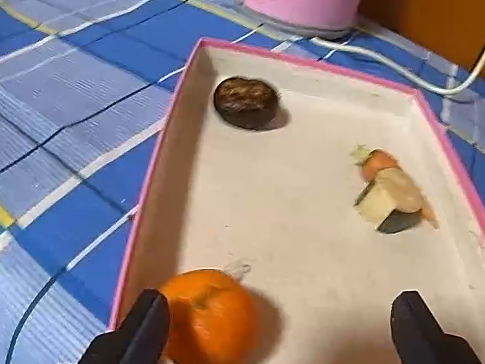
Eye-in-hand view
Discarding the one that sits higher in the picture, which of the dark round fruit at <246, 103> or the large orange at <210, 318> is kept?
the large orange
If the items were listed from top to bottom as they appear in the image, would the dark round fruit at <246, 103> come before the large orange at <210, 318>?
yes
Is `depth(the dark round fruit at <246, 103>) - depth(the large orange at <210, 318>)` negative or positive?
positive
